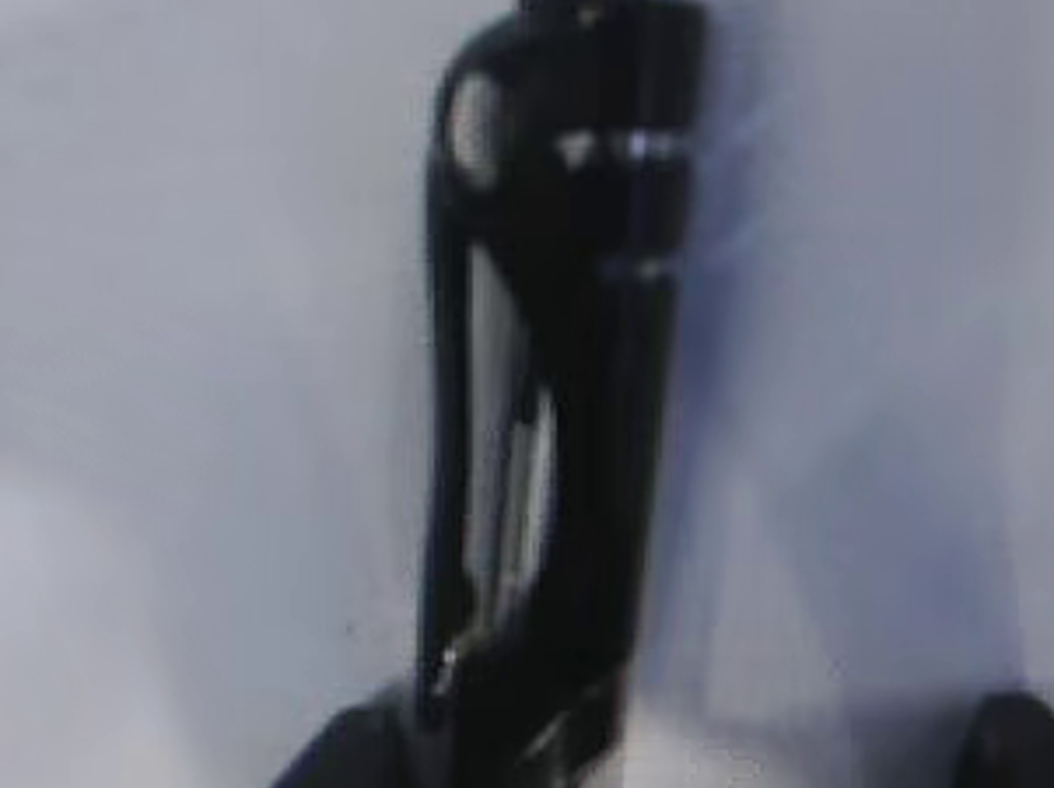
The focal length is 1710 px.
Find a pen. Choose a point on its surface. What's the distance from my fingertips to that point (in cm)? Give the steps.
Where the fingertips would meet: pixel (673, 751), depth ≈ 12.1 cm
Pen: pixel (562, 110), depth ≈ 10.3 cm
Forward = object depth - fingertip depth = 10.3 - 12.1 = -1.8 cm
Right of the fingertips ≈ -0.6 cm
Down from the fingertips ≈ -4.2 cm
Distance = √(forward² + right² + down²) = √((-1.8)² + (-0.6)² + (-4.2)²) = 4.6 cm
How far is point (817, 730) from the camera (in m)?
0.122
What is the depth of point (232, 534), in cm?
12.0
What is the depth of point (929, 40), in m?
0.110
